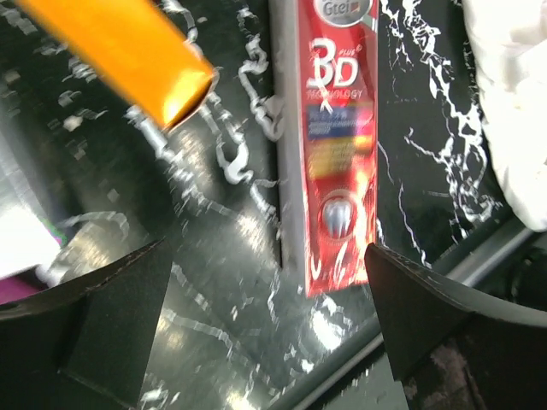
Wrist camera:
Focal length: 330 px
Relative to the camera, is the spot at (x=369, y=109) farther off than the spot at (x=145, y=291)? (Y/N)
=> Y.
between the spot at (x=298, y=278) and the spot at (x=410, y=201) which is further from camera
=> The spot at (x=410, y=201).
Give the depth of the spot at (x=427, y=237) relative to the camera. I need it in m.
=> 0.299 meters.
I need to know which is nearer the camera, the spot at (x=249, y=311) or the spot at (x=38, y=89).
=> The spot at (x=38, y=89).
